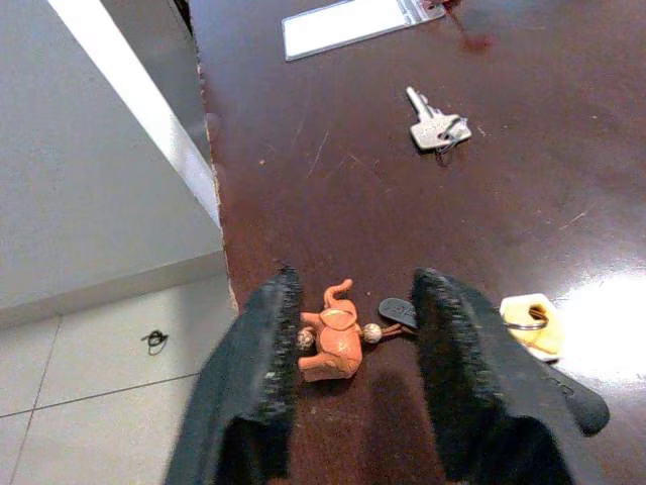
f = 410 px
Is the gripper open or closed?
It is open.
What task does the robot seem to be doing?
Picking up the elephant charm
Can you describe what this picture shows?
A gripper is positioned around a small orange elephant charm on a dark brown tabletop, with a silver key, a white tag and a yellow and white item also on the surface.
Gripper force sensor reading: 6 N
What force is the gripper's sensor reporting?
The gripper force sensor reads 6 N.
Estimate the camera's range to the single silver key at (435, 128). In centimeters, please. Format: JSON
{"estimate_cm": 19.5}
So how far away from us is point (448, 192) in this picture (centimeters)? Format: JSON
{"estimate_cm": 17.3}
